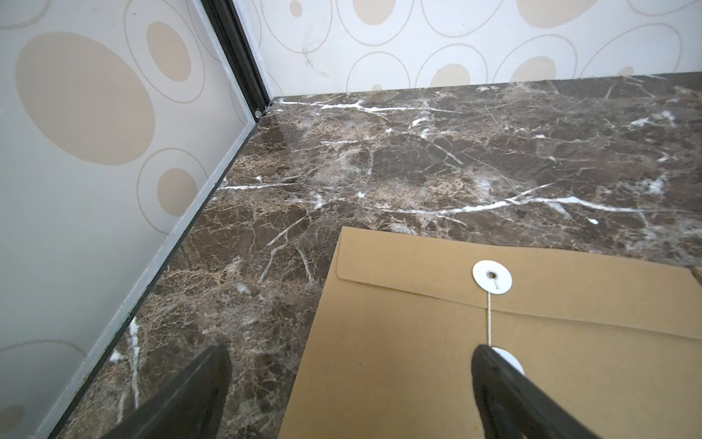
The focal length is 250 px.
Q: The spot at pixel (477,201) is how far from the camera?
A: The depth is 0.220 metres.
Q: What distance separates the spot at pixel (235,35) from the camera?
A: Roughly 0.367 metres from the viewpoint.
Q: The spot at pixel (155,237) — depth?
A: 0.286 metres from the camera.
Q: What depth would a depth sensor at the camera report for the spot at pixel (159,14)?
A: I'd say 0.285 metres.
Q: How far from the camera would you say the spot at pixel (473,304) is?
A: Close to 0.166 metres.
